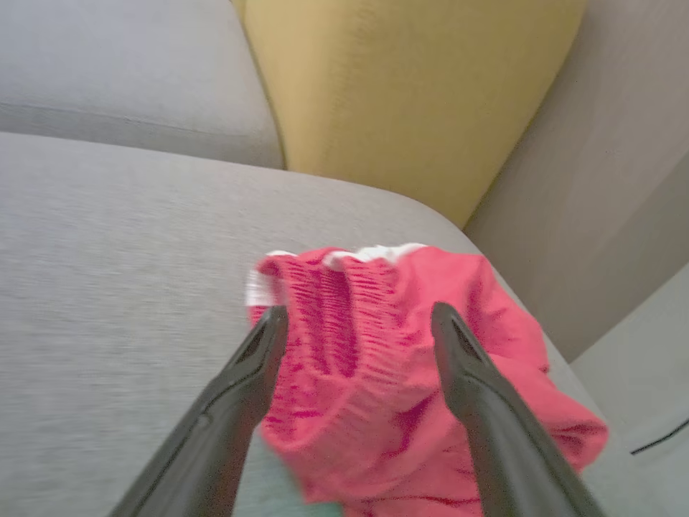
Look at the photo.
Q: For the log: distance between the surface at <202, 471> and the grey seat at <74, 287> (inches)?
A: 6 in
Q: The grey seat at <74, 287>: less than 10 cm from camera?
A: no
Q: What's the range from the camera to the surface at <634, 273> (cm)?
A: 45 cm
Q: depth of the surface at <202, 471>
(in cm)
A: 6 cm
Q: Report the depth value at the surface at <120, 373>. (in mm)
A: 153 mm
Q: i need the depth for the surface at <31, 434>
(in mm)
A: 126 mm
